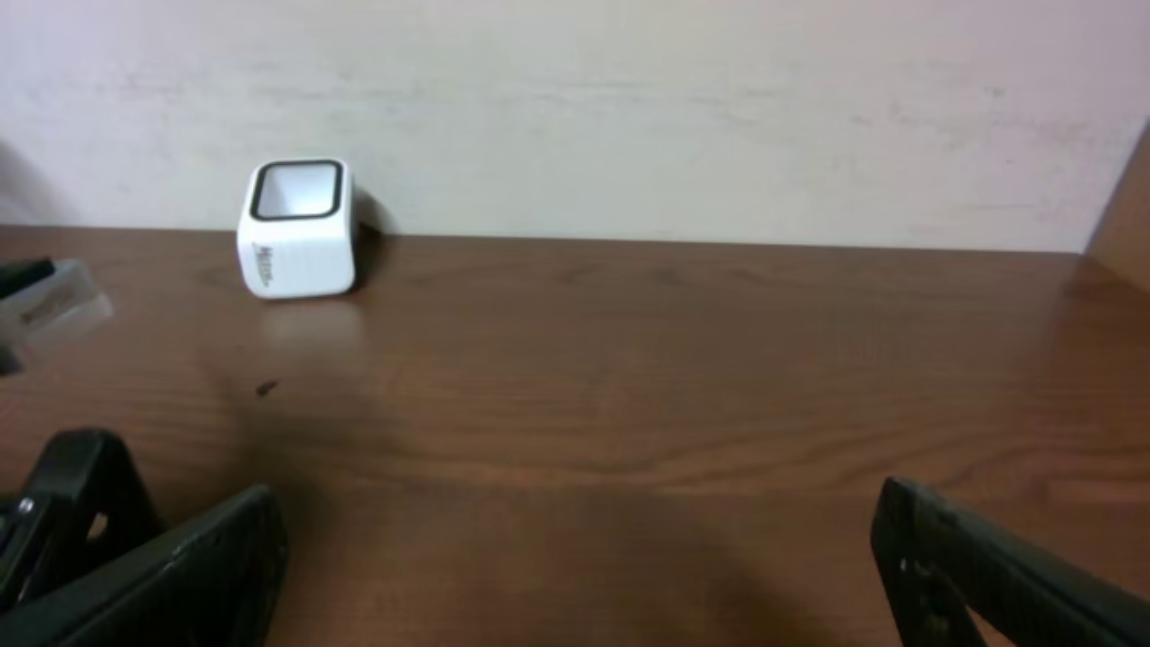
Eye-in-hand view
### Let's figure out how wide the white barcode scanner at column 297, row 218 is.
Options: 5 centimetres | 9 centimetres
9 centimetres

